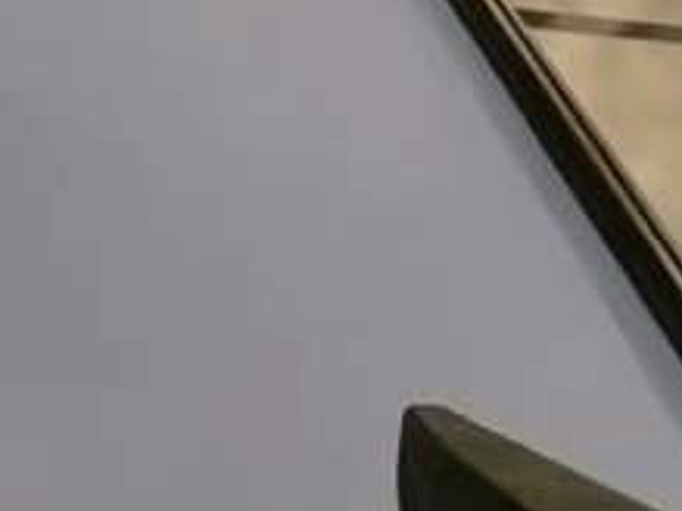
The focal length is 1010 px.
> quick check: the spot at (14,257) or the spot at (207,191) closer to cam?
the spot at (14,257)
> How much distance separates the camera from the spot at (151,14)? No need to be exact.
444 mm
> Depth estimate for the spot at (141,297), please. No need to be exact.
344 mm
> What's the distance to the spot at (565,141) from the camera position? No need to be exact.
539 mm
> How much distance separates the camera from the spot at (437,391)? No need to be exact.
395 mm
